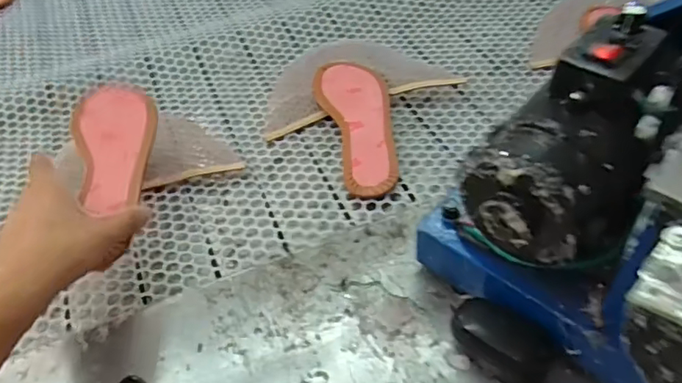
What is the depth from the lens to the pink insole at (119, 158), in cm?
53.1
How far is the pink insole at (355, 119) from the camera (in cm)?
61.3
